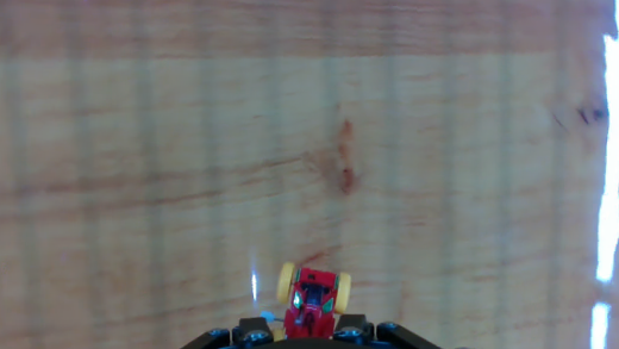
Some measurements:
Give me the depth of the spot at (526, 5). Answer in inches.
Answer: 14.5 in.
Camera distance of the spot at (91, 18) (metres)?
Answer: 0.340 m.
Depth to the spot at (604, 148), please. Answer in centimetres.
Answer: 38.5 cm.
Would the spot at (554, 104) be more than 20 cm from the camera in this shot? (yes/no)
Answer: Yes.
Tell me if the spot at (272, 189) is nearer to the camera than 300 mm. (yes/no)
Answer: No.
